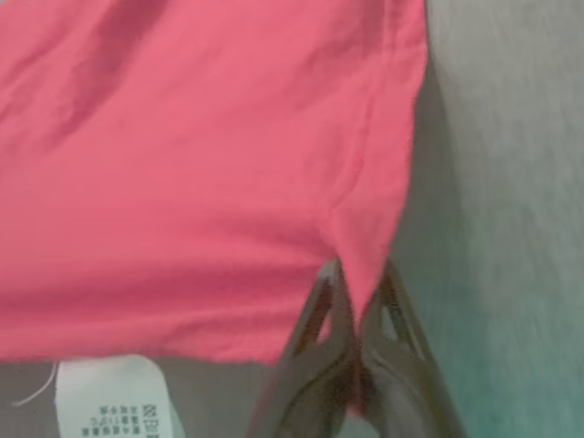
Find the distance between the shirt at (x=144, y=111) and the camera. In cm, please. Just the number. 24.8
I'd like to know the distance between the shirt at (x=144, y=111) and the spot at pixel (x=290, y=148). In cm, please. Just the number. 9.3
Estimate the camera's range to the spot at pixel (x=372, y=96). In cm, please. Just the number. 18.8
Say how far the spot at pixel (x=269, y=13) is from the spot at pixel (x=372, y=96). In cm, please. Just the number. 8.2
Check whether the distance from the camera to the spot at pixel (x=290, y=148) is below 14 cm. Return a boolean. False
